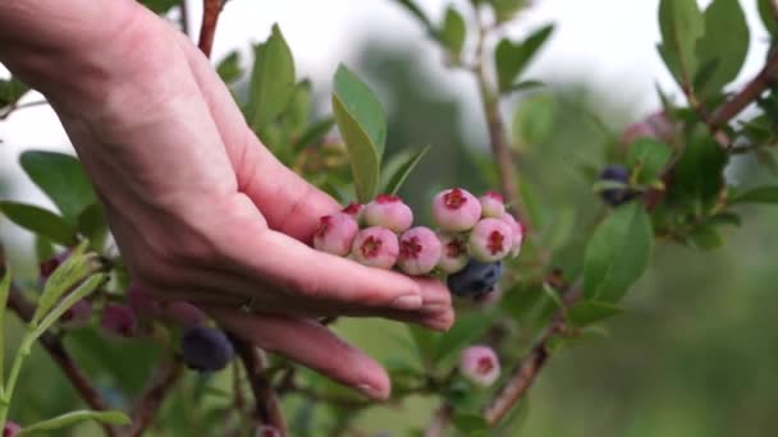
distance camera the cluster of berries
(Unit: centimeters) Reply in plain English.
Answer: Depth: 41 cm.
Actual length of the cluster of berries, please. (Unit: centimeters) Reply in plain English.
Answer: Looks like 5 cm.
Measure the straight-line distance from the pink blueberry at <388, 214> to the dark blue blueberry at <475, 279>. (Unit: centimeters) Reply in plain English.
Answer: 3 cm
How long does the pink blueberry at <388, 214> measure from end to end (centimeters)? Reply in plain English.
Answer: I'd guess 1 cm.
